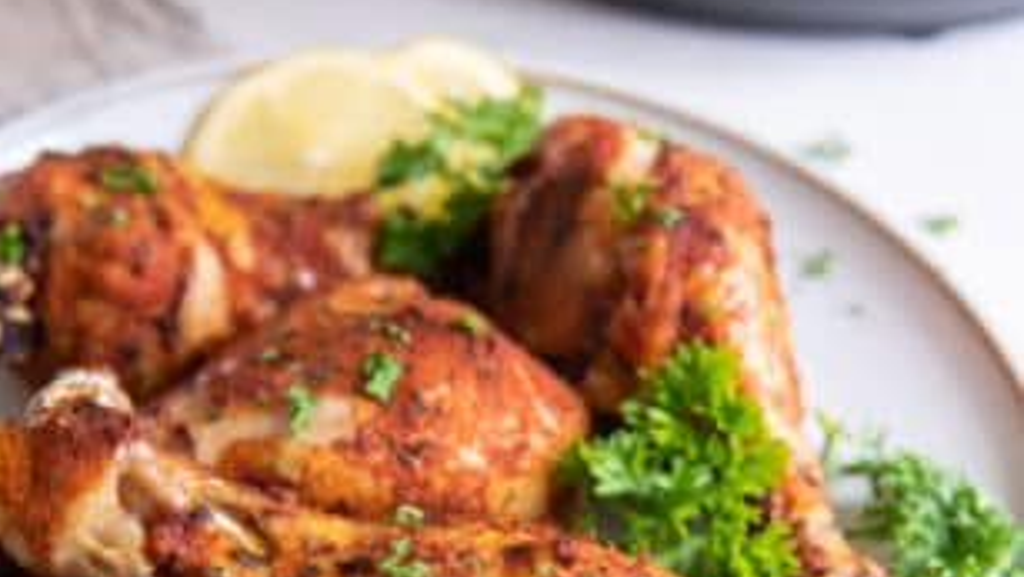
What's the range from the camera to the lemon slice at [308, 125] (centimetres)? Answer in a sentence.
The lemon slice at [308, 125] sits 62.9 centimeters from the camera.
Find the depth of the chopped parsley garnish at [692, 478]. Use centimetres. Answer in a sentence.
The distance from the camera to the chopped parsley garnish at [692, 478] is 55.2 centimeters.
farther from camera: point [575, 288] than point [968, 28]? Return a boolean.
false
Compute the depth of point [712, 295] in camera coordinates. Use centimetres. Answer in a sentence.
The z-distance from the camera to point [712, 295] is 56.6 centimeters.
How far is the chopped parsley garnish at [692, 478] away from point [575, 288] (centimetres)? Answer in a sentence.
Measured point to point, the chopped parsley garnish at [692, 478] and point [575, 288] are 4.5 centimeters apart.
Tell me the distance from the viewpoint to point [698, 235]. Use centimetres. Answer in a sentence.
Point [698, 235] appears at a camera distance of 56.9 centimeters.
